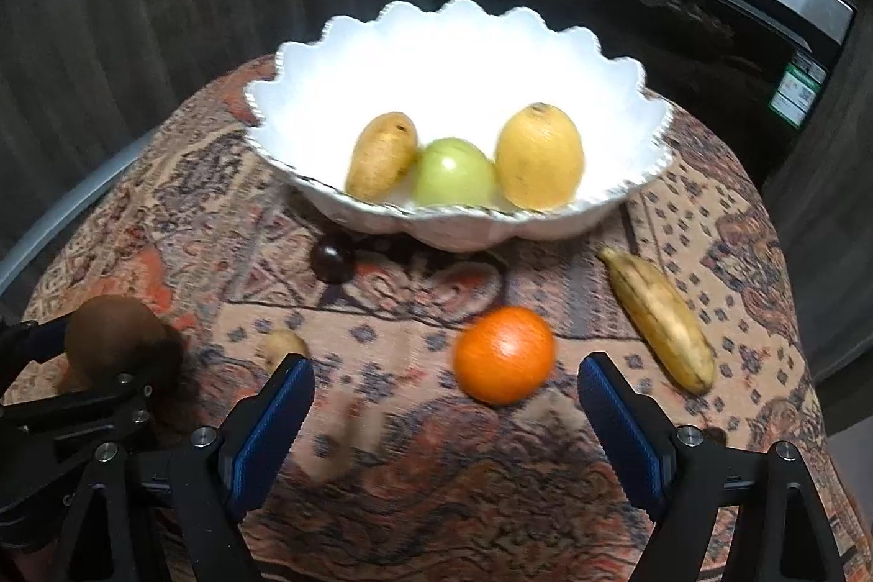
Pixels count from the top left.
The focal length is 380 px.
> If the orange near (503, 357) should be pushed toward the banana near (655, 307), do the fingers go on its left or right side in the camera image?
left
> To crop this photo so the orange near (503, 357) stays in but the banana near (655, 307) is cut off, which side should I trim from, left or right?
right
